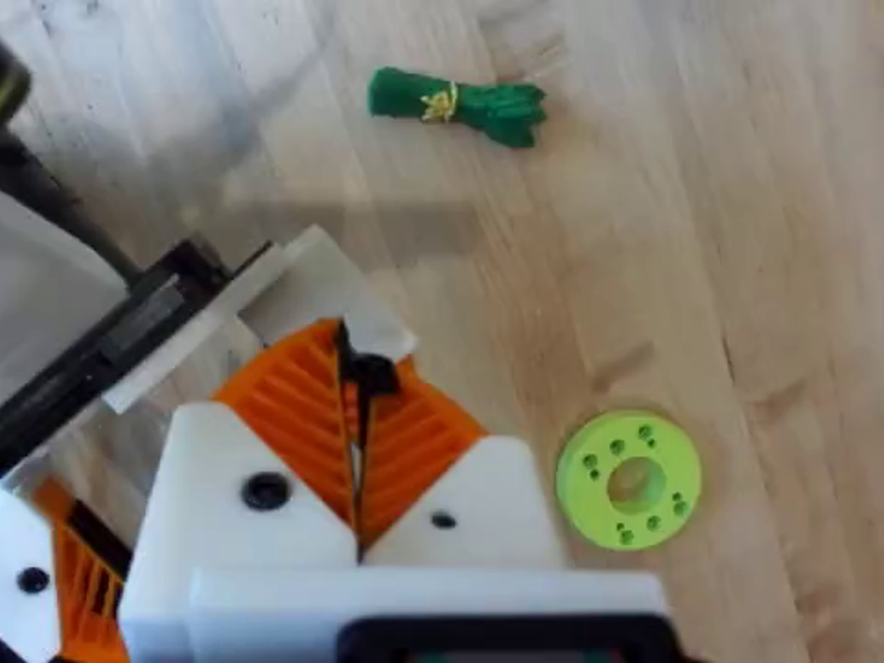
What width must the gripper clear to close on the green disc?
8.9cm
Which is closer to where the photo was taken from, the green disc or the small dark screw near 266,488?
the small dark screw
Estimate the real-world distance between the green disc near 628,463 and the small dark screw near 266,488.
36.5cm
